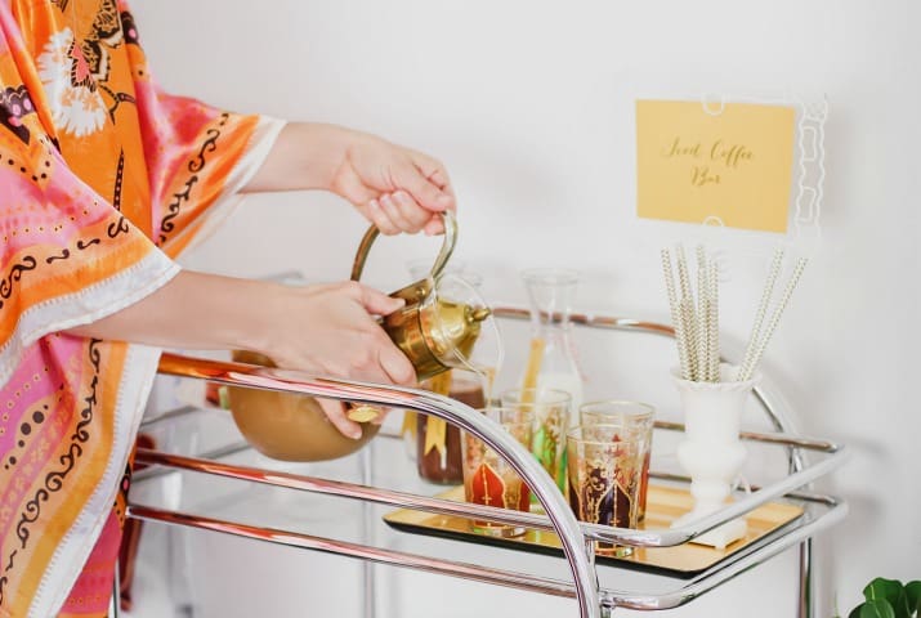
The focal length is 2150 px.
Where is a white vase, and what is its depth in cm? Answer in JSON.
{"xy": [712, 448], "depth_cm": 207.5}
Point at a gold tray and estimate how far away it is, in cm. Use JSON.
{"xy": [639, 558], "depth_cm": 201.2}
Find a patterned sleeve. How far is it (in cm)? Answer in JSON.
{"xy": [192, 152], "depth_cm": 230.4}
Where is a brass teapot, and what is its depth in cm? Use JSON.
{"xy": [408, 328], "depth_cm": 206.8}
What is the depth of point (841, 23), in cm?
217.6
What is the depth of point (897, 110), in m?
2.157
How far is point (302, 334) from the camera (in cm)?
202.7
